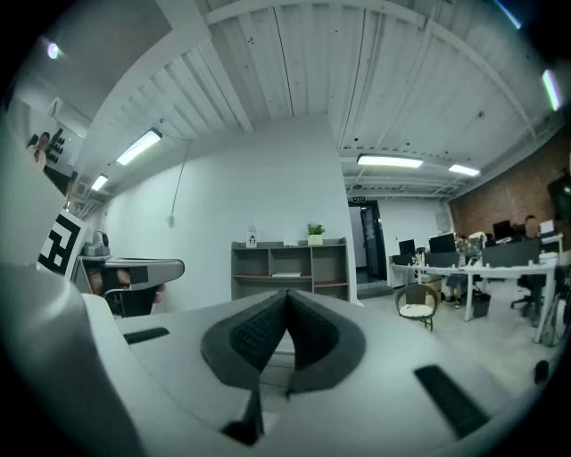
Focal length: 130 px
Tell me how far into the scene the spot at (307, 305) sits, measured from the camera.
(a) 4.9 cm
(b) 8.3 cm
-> b
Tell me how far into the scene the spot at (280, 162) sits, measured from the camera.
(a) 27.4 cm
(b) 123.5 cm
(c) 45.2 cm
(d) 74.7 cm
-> b
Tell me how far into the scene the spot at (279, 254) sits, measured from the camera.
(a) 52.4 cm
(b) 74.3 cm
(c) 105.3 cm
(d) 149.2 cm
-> c
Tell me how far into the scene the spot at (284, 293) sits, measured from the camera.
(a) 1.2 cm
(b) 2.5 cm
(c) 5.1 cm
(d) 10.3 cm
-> d
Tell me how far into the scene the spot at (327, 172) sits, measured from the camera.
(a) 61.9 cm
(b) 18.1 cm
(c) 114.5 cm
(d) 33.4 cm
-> c
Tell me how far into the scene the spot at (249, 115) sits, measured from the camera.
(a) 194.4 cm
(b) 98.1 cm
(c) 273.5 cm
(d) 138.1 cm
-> d
